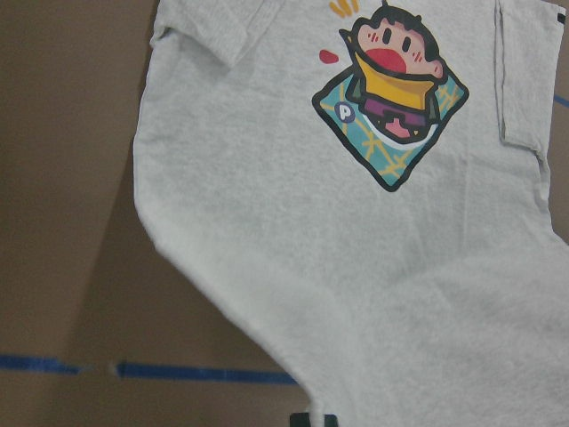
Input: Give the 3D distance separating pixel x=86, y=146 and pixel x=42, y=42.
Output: Estimated: 89 millimeters.
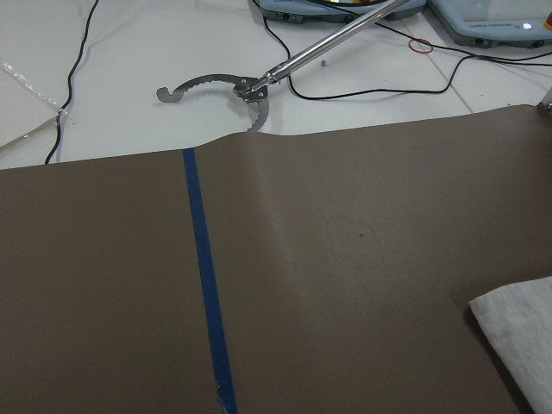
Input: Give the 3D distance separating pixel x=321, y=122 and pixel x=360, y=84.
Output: Estimated: 110 millimeters.
